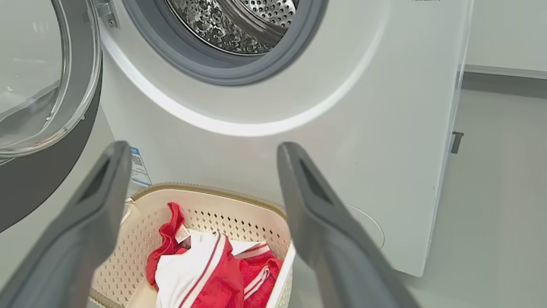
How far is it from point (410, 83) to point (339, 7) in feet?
0.35

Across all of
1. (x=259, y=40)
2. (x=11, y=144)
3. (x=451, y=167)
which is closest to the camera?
(x=11, y=144)

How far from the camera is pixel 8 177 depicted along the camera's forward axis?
382 millimetres

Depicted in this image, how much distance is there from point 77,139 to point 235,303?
29.9 centimetres

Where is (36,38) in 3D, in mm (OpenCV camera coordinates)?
(-260, -127, 359)

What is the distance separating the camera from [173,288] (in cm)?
46.8

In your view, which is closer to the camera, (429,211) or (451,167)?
(429,211)

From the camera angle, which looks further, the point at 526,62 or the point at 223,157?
the point at 526,62

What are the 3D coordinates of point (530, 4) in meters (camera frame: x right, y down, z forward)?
(0.526, -0.312, 0.863)

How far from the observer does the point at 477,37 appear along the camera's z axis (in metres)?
0.94

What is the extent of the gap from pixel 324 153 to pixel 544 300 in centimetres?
35.0

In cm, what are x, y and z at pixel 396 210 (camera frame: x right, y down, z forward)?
(15.1, 7.0, 53.0)

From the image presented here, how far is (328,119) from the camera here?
0.48 meters

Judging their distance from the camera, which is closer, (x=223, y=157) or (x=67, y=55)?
(x=67, y=55)

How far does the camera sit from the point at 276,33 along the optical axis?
0.49 meters

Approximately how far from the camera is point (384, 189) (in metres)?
0.52

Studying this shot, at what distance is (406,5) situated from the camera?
36.7 centimetres

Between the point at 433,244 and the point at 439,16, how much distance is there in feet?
1.36

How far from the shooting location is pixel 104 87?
638 mm

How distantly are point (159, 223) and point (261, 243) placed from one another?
0.18 meters

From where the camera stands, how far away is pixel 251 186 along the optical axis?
63.1cm

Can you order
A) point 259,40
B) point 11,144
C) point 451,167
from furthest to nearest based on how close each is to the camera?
point 451,167, point 259,40, point 11,144

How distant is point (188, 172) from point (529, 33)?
790 millimetres
